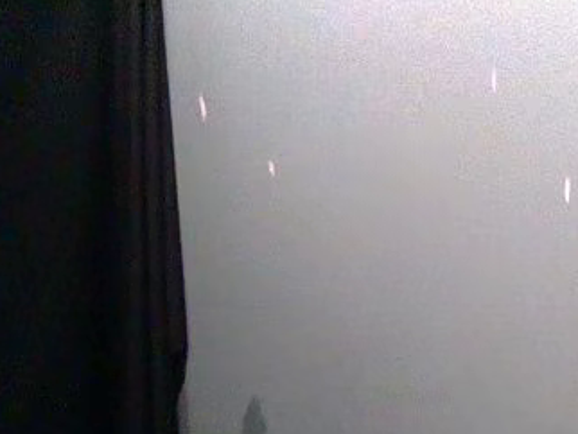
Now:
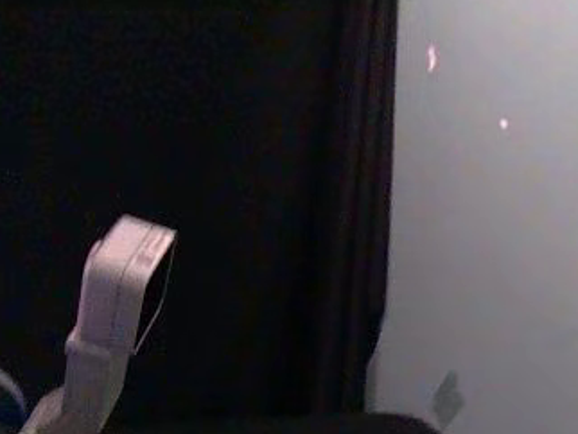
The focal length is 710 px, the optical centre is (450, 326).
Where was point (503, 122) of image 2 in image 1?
[271, 167]
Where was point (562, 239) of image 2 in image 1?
[330, 269]
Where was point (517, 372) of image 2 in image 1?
[309, 391]
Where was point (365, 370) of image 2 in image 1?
[175, 407]
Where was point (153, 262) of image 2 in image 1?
out of view
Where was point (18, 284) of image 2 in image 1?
out of view
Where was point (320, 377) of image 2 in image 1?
[129, 420]
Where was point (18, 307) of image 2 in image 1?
out of view
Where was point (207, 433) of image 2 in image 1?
out of view
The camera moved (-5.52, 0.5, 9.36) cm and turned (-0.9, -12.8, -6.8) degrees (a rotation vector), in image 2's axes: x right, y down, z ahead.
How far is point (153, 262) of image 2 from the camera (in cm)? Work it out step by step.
Same point in image 1: out of view, so can't triangulate
Depth ≈ 27.3 cm
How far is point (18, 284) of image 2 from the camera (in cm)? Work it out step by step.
Same point in image 1: out of view, so can't triangulate
Depth ≈ 82.3 cm
